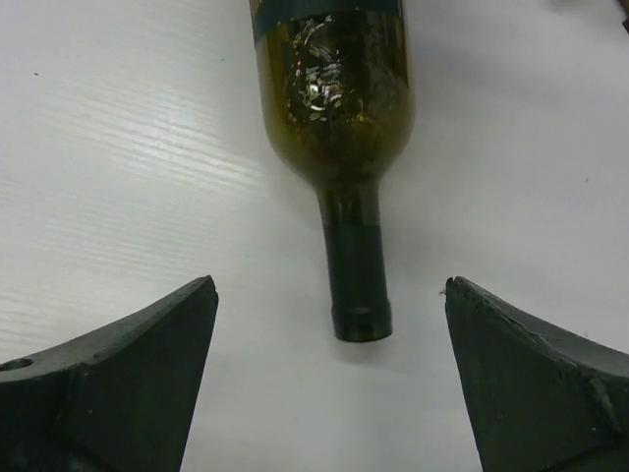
The forward distance from the fingertips along the approach axis to the wine bottle is 9.2 centimeters.
